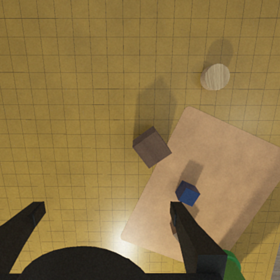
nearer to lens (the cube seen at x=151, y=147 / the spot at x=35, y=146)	the cube seen at x=151, y=147
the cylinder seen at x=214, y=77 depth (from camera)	31.0 cm
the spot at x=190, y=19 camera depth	30.8 cm
